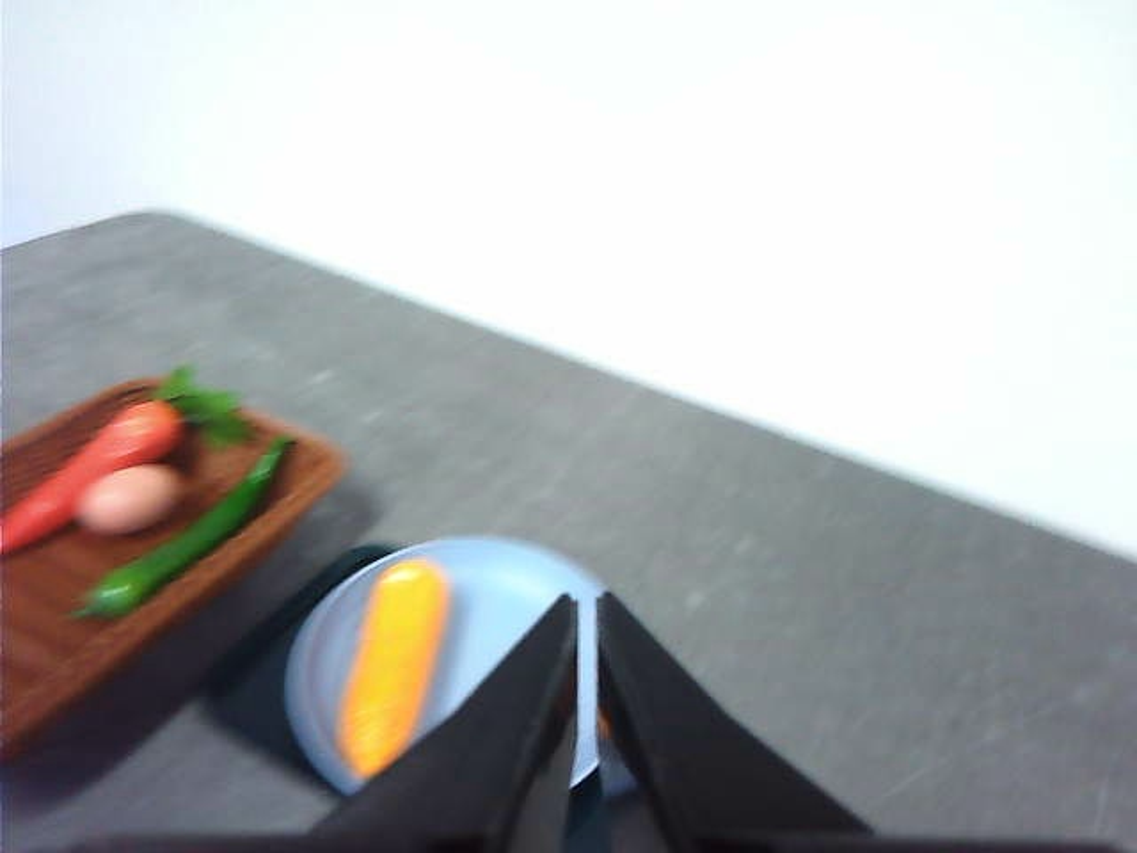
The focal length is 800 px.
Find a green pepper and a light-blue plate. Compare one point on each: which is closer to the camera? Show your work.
Green pepper: pixel (144, 576), depth ≈ 46.9 cm
Light-blue plate: pixel (507, 581), depth ≈ 55.2 cm
Depths: 46.9 < 55.2
Closer: green pepper
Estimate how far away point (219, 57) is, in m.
0.881
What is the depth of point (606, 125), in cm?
74.1
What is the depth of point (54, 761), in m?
0.414
